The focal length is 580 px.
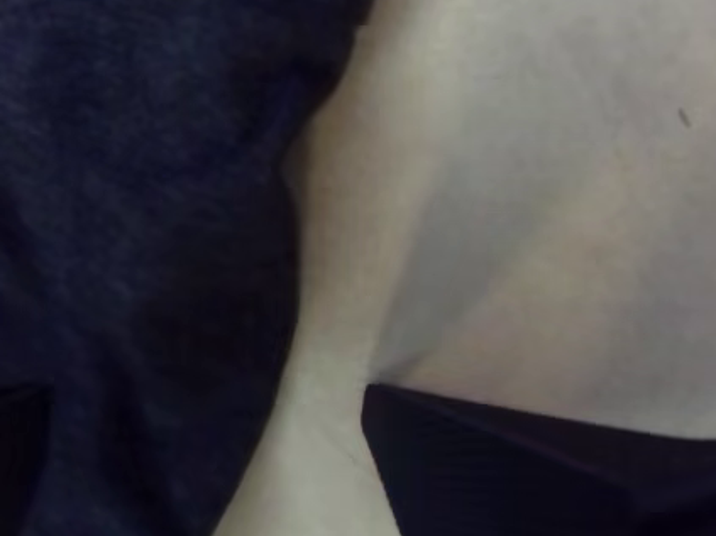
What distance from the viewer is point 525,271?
11.0 centimetres

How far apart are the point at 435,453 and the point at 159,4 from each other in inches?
3.72

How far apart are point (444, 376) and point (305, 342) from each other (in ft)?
0.097

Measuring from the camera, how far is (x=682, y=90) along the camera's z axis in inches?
3.84

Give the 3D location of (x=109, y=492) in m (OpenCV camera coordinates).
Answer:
(-0.056, 0.054, 0.121)

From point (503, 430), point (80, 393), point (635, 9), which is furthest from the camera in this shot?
point (80, 393)

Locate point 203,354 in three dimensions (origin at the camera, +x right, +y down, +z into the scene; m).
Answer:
(-0.030, 0.017, 0.112)

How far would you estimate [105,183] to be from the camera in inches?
4.09

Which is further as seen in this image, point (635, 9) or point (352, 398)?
point (352, 398)

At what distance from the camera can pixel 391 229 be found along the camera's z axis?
11.1cm

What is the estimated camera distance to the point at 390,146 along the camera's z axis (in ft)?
0.348

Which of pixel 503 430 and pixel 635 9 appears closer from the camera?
pixel 503 430

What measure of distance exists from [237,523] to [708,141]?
0.136m

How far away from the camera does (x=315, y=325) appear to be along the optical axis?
0.118 meters

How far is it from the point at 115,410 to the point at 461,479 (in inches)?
3.03

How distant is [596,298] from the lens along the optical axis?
0.362 ft

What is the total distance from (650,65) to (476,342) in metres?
0.065

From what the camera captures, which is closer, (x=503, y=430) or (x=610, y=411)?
(x=503, y=430)

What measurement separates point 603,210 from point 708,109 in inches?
1.24

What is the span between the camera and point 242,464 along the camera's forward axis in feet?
0.408

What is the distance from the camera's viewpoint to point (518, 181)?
10.6 cm

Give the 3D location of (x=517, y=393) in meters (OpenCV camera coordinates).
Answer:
(0.034, 0.026, 0.117)

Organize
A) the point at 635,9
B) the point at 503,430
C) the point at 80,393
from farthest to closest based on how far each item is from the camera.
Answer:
the point at 80,393
the point at 635,9
the point at 503,430
